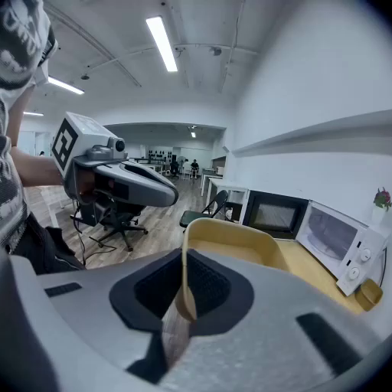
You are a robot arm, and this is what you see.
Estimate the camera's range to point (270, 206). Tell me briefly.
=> That's 0.55m.
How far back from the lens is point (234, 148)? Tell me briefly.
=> The camera is 2.84m from point (234, 148).
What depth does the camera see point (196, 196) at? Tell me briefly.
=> Depth: 3.73m.
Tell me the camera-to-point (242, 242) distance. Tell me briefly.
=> That's 0.17m.
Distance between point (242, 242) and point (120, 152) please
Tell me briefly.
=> Somewhere around 0.24m.
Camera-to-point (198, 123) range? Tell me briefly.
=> The camera is 3.00m from point (198, 123).
